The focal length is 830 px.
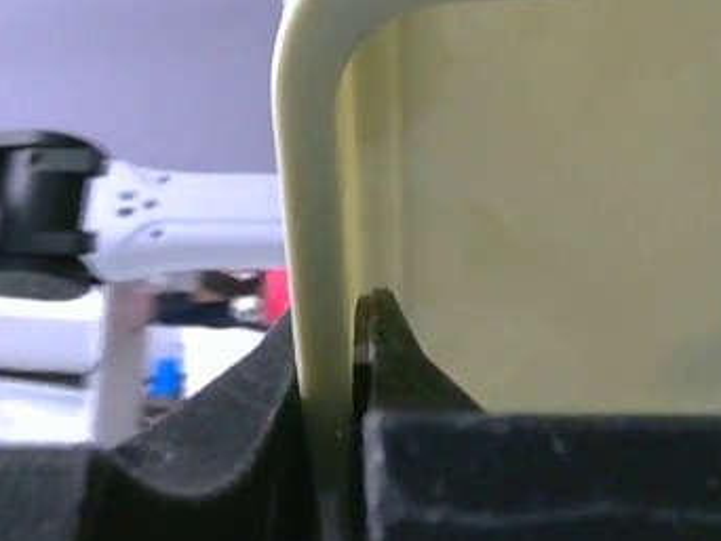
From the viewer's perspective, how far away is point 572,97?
15.0cm

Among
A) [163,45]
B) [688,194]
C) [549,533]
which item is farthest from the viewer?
[163,45]

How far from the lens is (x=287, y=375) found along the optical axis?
0.099 metres

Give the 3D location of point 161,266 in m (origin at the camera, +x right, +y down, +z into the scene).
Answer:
(-0.118, -0.003, 0.496)

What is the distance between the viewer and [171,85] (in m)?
0.820

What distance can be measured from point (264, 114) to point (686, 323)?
2.277ft

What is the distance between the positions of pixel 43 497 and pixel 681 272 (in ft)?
0.540

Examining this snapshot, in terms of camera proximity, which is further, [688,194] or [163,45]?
[163,45]

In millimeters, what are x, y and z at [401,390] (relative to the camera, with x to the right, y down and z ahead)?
(5, 13, 92)

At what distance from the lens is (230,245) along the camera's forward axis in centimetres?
48.8

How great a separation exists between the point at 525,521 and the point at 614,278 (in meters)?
0.151

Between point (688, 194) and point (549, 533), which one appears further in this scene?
point (688, 194)

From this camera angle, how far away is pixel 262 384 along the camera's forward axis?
0.313 feet

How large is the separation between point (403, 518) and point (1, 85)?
0.910 metres

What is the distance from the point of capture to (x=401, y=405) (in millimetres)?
88

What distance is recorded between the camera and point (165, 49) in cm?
78.6

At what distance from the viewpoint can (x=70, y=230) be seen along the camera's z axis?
0.483 meters

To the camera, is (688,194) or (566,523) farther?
(688,194)

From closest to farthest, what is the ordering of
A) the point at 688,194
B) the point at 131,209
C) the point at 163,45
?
the point at 688,194 → the point at 131,209 → the point at 163,45

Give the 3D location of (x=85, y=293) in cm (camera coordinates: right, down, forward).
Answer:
(-16.4, 1.3, 50.2)

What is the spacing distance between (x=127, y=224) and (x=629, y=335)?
1.181 feet

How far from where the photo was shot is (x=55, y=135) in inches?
19.85
